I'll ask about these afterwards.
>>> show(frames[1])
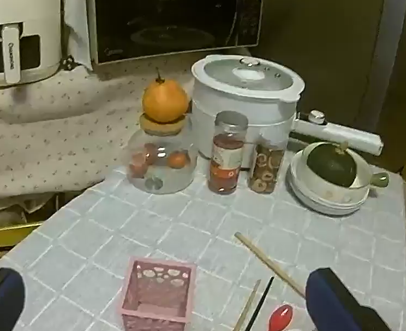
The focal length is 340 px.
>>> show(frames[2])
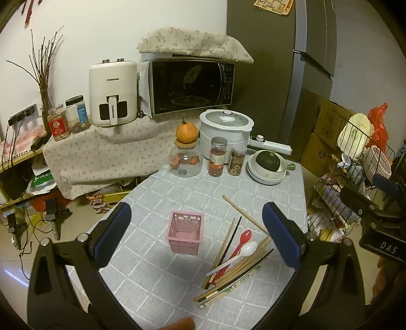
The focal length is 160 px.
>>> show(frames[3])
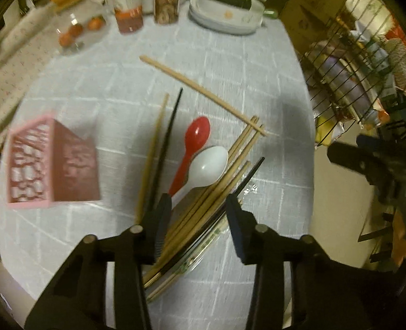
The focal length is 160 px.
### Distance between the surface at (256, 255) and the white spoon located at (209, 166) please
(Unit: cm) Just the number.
13.4

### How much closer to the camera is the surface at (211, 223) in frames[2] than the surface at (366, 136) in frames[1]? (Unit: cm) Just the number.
22.7

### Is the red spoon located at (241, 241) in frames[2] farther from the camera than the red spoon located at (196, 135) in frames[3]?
Yep.

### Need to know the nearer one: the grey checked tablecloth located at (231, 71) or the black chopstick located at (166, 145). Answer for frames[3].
black chopstick

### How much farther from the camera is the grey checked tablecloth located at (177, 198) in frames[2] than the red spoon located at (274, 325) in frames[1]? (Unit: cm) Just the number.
9.8

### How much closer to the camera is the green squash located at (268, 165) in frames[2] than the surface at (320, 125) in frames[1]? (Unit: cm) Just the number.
14.2

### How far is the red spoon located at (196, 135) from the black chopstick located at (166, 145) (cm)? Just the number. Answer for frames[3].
4.0

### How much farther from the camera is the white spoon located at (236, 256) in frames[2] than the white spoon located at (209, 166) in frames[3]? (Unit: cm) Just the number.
14.8

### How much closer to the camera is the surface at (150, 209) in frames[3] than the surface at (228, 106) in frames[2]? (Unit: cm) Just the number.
91.1

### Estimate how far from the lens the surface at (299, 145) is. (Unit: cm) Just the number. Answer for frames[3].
22.8

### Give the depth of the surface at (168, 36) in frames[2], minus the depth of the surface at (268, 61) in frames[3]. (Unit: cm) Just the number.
20.2

